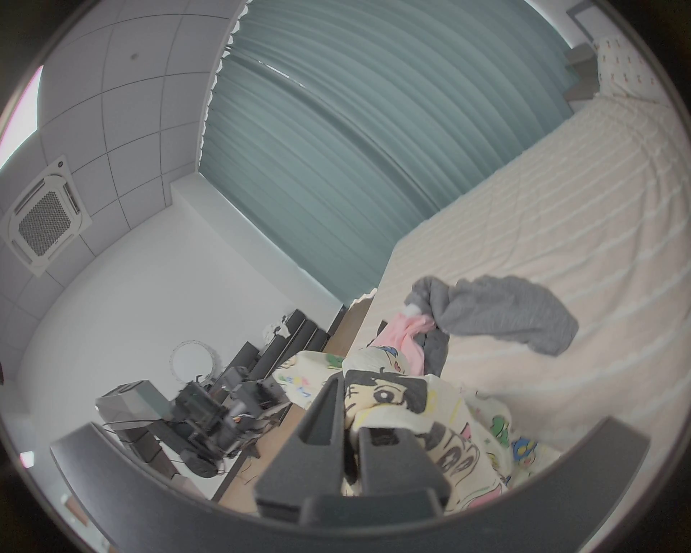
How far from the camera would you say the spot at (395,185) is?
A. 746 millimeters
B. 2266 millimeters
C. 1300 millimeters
C
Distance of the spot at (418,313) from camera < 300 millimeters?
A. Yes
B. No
B
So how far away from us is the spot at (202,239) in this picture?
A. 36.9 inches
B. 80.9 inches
B
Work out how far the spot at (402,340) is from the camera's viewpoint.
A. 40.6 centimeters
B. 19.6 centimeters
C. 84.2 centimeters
A
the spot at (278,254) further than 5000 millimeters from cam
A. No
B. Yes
A
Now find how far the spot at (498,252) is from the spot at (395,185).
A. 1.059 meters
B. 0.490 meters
A
